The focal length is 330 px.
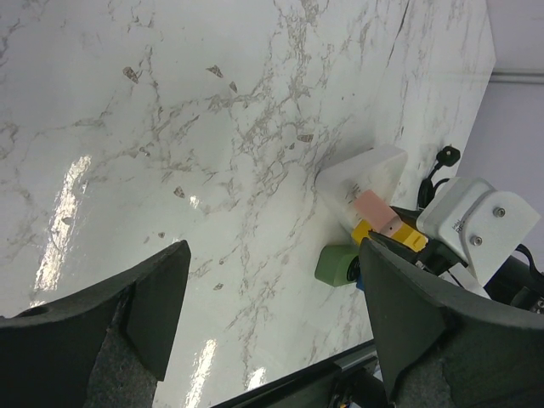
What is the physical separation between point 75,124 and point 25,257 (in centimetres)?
7.9

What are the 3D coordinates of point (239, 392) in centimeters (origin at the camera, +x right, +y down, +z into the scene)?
(-4.3, 21.5, 38.0)

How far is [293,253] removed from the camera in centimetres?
38.1

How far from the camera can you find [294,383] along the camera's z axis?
48.9 cm

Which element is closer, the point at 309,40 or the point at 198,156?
the point at 198,156

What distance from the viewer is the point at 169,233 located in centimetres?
24.9

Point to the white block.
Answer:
(361, 177)

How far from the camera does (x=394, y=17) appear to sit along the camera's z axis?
1.313 ft

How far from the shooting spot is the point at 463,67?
0.638 meters

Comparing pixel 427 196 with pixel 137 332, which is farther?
pixel 427 196

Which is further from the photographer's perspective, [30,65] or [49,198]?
[49,198]

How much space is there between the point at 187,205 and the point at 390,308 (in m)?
0.184

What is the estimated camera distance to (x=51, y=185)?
0.182 metres

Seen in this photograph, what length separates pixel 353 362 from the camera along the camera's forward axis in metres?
0.640

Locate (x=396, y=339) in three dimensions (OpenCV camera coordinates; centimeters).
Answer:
(3.7, 4.1, 10.2)

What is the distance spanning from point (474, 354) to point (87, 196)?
0.676 feet

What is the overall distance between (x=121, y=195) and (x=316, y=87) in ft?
0.690

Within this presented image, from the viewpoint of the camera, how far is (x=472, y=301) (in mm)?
79
